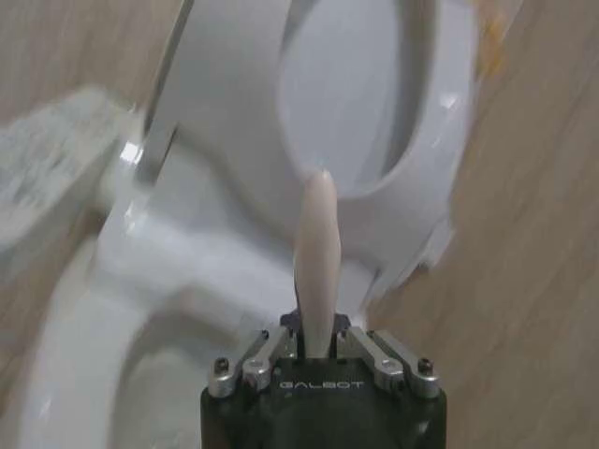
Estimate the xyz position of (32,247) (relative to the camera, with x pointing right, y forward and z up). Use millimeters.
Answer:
(-191, 215, -9)

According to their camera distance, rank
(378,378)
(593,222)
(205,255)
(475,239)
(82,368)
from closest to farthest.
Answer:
(378,378) → (82,368) → (205,255) → (593,222) → (475,239)

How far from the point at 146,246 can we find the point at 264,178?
144 mm

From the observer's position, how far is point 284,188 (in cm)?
37.3

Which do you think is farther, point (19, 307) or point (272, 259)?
point (19, 307)

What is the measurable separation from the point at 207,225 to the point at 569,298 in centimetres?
60.4

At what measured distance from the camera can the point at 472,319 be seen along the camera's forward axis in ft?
2.10

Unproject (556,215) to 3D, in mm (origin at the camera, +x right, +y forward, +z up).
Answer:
(493, 573, 23)

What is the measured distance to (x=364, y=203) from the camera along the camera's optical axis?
39.1cm

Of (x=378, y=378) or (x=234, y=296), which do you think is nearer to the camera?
(x=378, y=378)

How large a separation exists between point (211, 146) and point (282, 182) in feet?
0.29

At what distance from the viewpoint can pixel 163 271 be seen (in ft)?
1.11

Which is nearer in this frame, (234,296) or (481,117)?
(234,296)

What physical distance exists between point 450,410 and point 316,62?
572mm

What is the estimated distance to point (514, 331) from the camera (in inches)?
22.36

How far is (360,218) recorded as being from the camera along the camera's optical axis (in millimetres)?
403

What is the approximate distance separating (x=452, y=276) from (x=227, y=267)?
1.840 feet

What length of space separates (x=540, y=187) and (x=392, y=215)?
429 mm

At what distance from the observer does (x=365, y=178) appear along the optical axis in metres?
0.45

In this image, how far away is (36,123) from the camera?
280mm

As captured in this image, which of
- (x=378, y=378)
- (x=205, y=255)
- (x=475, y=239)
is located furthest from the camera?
(x=475, y=239)

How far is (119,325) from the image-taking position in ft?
0.98

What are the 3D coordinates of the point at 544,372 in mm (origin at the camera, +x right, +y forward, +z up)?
(417, 509, -181)
